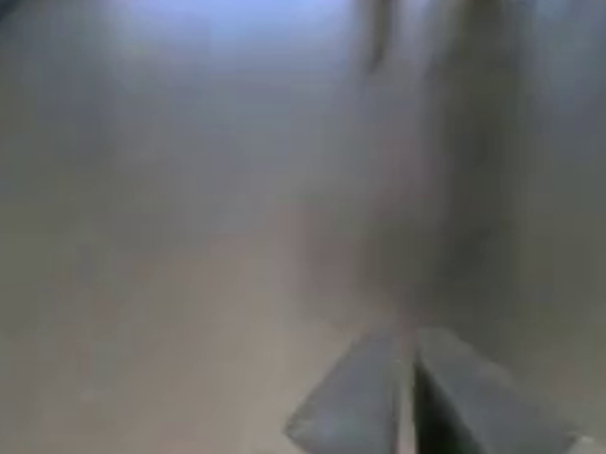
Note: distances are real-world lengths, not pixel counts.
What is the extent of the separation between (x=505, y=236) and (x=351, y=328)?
0.267 feet

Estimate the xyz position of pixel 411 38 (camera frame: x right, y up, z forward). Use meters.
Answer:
(0.067, 0.117, 0.495)

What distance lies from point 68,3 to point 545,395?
0.47m

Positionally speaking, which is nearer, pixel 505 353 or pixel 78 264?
pixel 505 353

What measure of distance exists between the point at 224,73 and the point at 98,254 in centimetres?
16.9

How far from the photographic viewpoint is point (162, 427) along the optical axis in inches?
10.86

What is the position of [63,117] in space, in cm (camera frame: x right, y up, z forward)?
(-13.5, 6.2, 45.7)

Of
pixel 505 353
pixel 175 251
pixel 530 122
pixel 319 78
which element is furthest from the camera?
pixel 319 78

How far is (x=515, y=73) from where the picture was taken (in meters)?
0.45

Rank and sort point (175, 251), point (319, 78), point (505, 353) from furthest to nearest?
1. point (319, 78)
2. point (175, 251)
3. point (505, 353)

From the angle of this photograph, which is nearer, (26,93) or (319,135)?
(319,135)

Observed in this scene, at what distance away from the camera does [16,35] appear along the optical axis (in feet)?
1.84

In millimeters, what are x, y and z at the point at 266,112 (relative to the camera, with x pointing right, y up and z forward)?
(-19, 62, 438)

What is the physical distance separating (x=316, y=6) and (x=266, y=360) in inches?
12.73

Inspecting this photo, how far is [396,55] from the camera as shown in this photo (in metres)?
0.48

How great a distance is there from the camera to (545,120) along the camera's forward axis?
0.40 meters

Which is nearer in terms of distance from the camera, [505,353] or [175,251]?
[505,353]

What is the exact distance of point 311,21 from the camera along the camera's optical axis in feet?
1.74

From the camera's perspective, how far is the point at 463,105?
42.5 centimetres

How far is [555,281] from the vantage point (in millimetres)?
311

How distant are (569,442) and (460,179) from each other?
1.002ft

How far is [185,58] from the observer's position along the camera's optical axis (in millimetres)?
503

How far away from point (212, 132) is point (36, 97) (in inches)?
4.95
